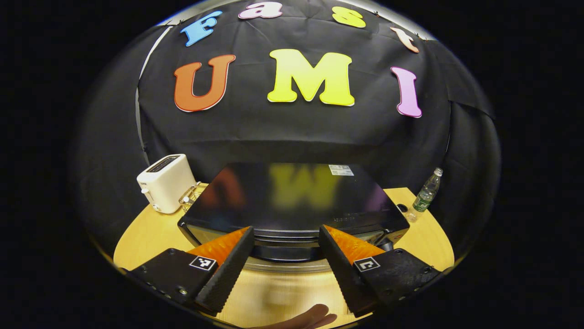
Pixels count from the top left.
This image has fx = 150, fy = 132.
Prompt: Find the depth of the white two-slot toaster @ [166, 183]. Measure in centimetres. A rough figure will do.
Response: 33 cm

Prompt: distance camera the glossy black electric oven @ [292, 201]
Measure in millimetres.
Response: 187 mm

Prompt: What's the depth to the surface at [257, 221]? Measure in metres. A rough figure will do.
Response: 0.15 m

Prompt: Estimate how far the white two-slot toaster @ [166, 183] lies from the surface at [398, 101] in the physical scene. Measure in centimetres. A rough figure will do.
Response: 93 cm

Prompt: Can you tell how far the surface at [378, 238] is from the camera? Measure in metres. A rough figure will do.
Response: 0.14 m

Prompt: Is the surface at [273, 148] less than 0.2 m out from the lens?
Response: nope

